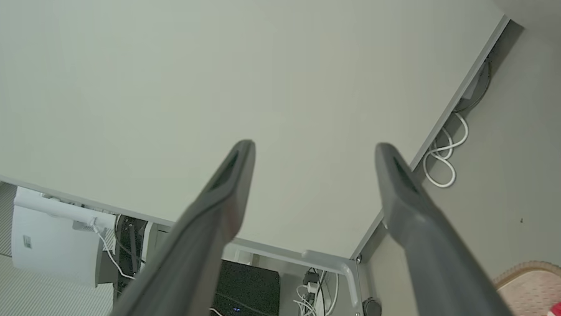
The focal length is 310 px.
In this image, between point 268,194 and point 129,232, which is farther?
point 129,232

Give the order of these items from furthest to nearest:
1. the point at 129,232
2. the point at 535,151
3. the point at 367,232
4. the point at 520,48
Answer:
the point at 129,232 > the point at 367,232 > the point at 520,48 > the point at 535,151

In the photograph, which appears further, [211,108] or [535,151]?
[211,108]

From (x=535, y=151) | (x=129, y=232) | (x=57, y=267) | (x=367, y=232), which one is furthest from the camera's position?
(x=57, y=267)

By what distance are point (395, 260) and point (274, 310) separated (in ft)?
4.752

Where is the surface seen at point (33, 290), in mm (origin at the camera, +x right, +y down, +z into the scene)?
(-1755, 938, 2369)

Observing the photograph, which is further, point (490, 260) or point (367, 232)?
point (367, 232)

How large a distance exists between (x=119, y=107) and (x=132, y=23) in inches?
8.67

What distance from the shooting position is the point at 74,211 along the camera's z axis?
1207 millimetres

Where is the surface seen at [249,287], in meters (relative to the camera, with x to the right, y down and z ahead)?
(-0.212, 0.898, 2.220)

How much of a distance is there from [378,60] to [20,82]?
86.4 cm

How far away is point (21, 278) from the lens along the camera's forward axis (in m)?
2.340

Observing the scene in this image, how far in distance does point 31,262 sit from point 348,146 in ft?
4.589

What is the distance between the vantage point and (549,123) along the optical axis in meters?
0.524

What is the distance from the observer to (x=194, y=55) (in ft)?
2.330

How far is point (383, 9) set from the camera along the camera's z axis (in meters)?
0.620

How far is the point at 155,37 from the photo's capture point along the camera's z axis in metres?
0.694

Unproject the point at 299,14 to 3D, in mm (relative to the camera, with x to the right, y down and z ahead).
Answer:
(39, -312, 641)

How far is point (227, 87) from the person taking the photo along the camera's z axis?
74.9 centimetres

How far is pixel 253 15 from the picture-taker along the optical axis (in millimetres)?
651

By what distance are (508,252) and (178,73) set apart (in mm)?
807

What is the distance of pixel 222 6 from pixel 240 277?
6.576 feet

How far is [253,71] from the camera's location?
0.722 meters
